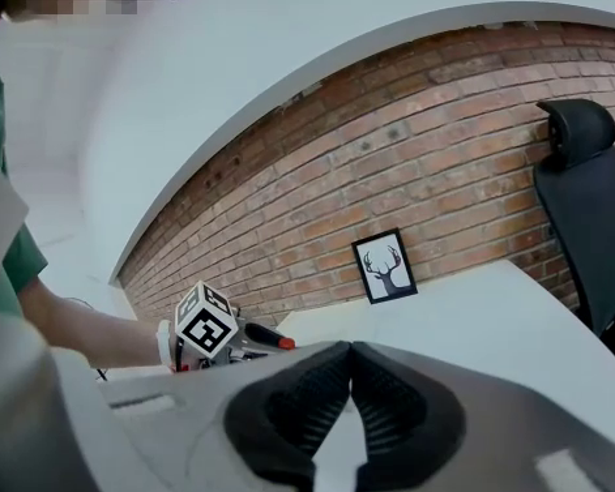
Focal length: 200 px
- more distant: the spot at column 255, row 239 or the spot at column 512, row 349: The spot at column 255, row 239.
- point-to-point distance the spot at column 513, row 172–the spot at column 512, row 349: 47 cm.
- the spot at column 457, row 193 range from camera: 43 cm.
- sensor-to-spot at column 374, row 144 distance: 50 cm.
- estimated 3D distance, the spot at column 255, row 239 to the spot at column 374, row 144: 55 cm.
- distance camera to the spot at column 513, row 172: 33 cm.
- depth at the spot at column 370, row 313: 54 cm.
